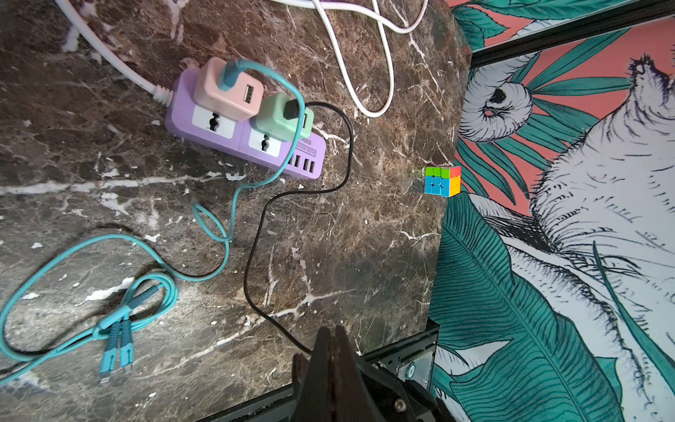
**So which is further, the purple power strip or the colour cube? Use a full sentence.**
Comparing how far the purple power strip and the colour cube are from the camera, the farther is the colour cube.

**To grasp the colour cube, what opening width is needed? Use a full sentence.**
Side to side, the width of the colour cube is about 7.2 cm.

